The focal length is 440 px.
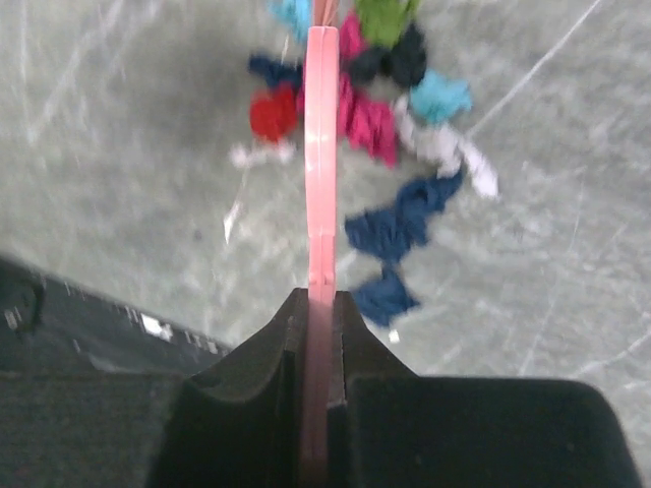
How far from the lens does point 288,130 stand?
0.351m

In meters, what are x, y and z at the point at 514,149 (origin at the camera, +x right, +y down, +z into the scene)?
(0.149, -0.074, 0.341)

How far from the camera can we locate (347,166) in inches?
14.33

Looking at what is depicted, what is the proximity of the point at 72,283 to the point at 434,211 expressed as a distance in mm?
346

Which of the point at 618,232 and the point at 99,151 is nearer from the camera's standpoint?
the point at 618,232

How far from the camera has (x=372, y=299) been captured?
38.1 cm

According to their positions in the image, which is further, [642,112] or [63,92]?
[63,92]

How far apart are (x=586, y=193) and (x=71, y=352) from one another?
1.622ft

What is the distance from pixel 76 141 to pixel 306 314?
36.6 centimetres

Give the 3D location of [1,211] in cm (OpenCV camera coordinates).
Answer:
(-30.6, -3.0, 42.3)

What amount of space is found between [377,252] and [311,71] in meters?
0.238

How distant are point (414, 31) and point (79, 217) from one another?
33.3cm

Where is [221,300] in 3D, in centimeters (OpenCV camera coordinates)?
(-9.6, 5.2, 41.1)

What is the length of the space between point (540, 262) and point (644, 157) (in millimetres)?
111

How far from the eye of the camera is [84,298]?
431mm

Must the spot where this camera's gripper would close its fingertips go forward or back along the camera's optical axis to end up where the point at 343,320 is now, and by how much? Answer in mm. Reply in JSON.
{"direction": "back", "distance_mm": 38}

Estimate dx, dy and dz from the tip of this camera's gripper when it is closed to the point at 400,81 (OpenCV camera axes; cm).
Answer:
(5.7, -13.9, 17.8)

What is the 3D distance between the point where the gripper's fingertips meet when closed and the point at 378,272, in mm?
238

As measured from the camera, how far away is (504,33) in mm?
322

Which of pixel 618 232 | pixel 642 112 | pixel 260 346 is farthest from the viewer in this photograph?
pixel 618 232

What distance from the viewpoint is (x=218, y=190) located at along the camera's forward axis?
1.265 ft

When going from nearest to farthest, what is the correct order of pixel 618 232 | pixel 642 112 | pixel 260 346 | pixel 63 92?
pixel 260 346, pixel 642 112, pixel 618 232, pixel 63 92

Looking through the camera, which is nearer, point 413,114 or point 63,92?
point 413,114

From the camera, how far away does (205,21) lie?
0.352 m

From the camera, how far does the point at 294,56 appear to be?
1.144ft

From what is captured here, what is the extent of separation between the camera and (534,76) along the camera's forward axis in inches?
12.84

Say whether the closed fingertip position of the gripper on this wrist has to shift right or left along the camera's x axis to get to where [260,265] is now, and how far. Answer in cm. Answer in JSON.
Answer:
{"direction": "left", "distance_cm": 5.6}
